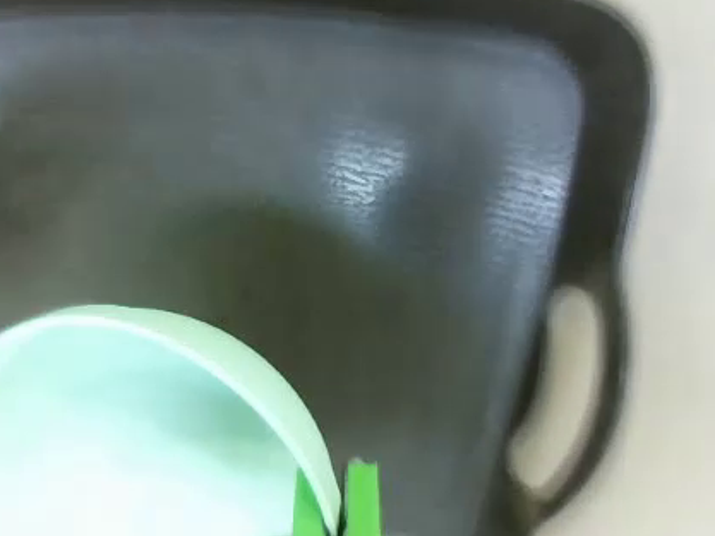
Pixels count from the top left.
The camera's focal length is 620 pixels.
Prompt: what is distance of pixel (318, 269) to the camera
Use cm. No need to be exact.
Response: 23cm

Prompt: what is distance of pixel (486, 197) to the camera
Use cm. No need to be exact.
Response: 22cm

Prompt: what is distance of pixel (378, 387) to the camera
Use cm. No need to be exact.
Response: 24cm

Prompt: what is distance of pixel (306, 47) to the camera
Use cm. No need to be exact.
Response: 21cm

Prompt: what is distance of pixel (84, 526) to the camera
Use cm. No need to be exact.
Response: 16cm

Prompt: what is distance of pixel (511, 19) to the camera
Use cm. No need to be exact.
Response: 19cm

